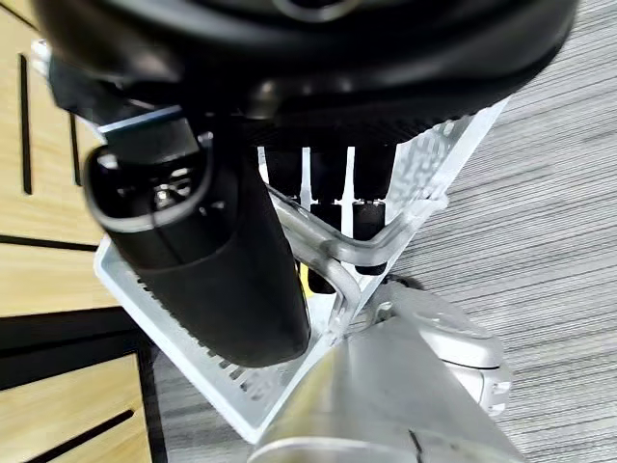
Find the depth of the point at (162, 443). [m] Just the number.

0.681

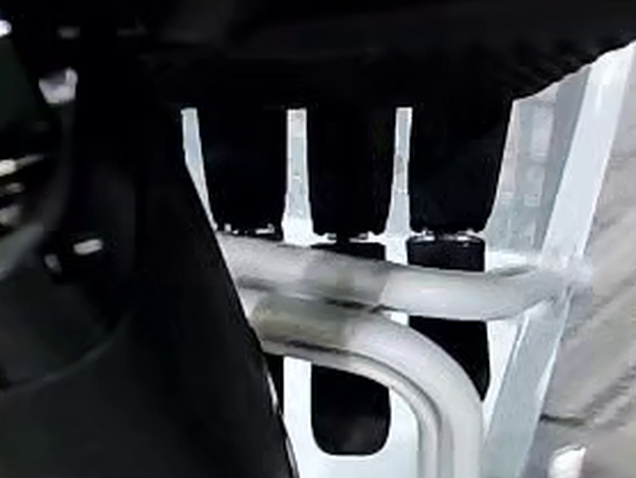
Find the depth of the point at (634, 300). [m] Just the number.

0.605

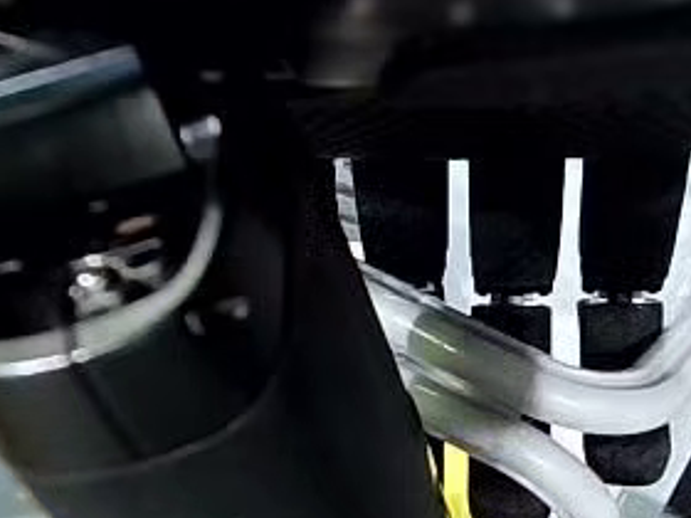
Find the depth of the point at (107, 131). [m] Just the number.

0.058

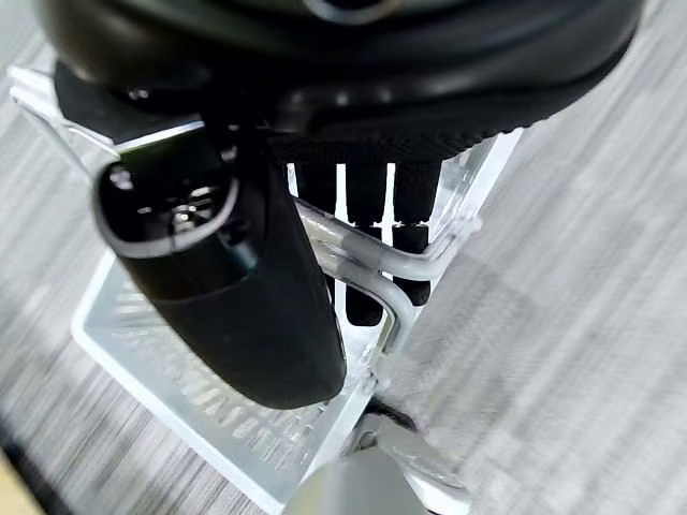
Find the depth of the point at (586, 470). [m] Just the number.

0.525

